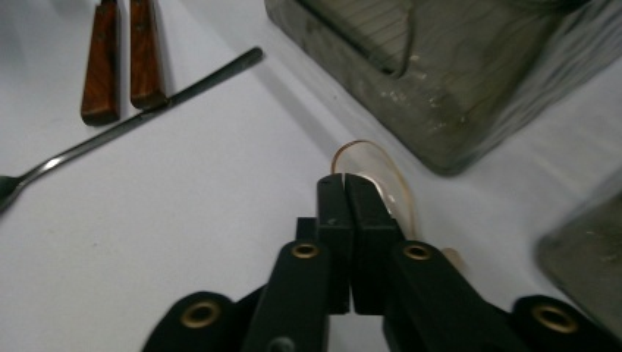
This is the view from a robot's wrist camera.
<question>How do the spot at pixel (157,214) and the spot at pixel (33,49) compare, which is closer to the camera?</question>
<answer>The spot at pixel (157,214) is closer.</answer>
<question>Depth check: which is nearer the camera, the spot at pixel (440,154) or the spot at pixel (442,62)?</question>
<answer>The spot at pixel (442,62) is nearer the lens.</answer>
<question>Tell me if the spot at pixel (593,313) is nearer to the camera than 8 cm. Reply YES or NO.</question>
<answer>NO.</answer>
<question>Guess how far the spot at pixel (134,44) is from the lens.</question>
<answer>I'd estimate 18 cm.</answer>
